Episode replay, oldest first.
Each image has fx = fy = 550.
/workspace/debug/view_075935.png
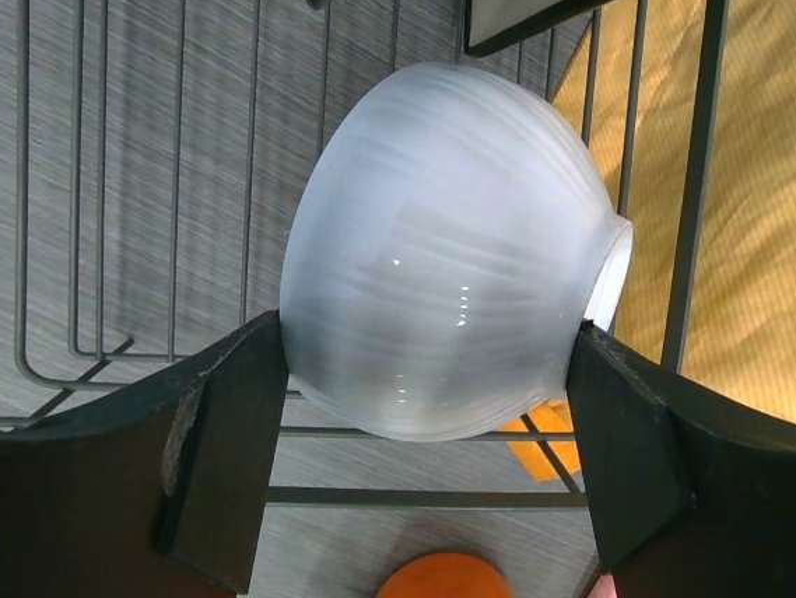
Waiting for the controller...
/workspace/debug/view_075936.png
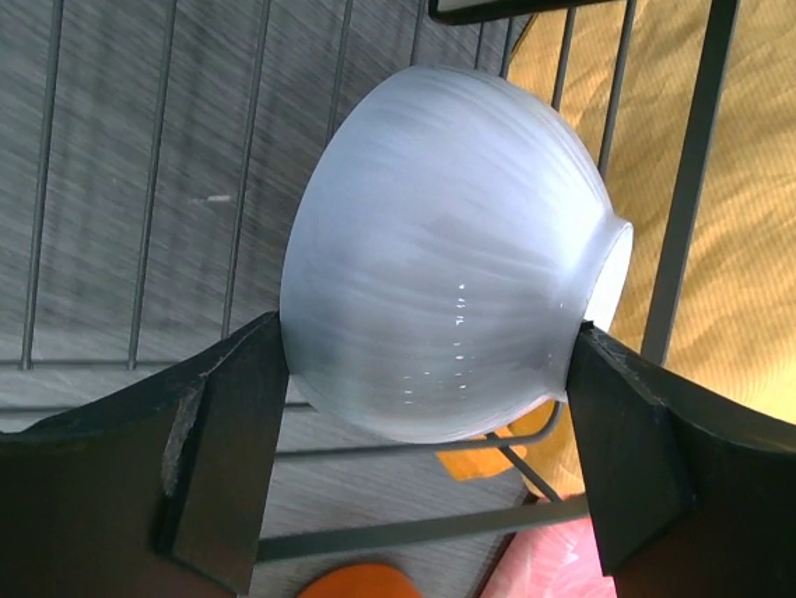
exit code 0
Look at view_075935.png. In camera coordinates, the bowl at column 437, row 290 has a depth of 120 mm.
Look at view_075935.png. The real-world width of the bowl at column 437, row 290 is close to 90 mm.
